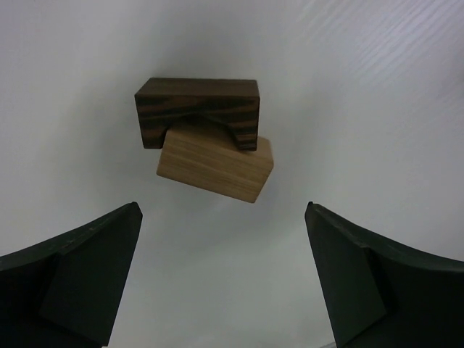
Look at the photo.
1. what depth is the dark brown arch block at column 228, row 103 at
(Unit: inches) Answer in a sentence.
In this image, the depth of the dark brown arch block at column 228, row 103 is roughly 5.2 inches.
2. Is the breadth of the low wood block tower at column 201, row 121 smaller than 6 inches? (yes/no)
Yes.
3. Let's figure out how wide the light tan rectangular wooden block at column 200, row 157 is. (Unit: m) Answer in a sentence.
The light tan rectangular wooden block at column 200, row 157 is roughly 0.034 meters across.
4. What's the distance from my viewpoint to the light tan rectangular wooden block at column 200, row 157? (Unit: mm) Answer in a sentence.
The distance from the camera to the light tan rectangular wooden block at column 200, row 157 is 149 millimeters.
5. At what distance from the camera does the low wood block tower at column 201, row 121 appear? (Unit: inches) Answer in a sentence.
Relative to the camera, the low wood block tower at column 201, row 121 sits at a depth of 6.1 inches.
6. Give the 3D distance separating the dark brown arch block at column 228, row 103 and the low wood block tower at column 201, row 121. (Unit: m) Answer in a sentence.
The low wood block tower at column 201, row 121 lies at a distance from the dark brown arch block at column 228, row 103 of about 0.026 meters.
